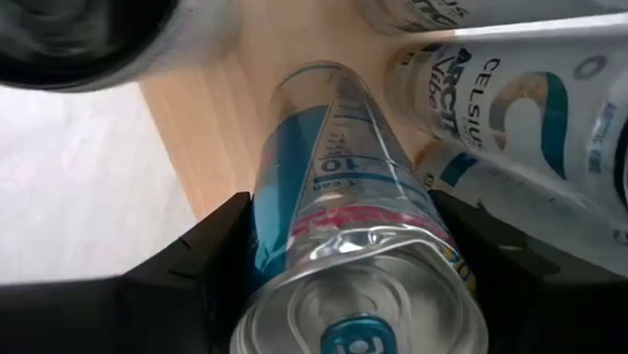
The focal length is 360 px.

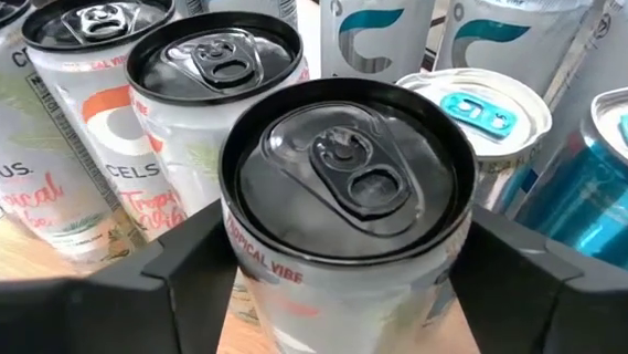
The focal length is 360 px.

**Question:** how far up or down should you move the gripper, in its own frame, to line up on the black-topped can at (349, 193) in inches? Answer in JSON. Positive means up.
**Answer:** {"up_in": 0.8}

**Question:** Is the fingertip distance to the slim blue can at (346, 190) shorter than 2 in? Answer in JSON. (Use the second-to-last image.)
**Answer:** {"answer": true}

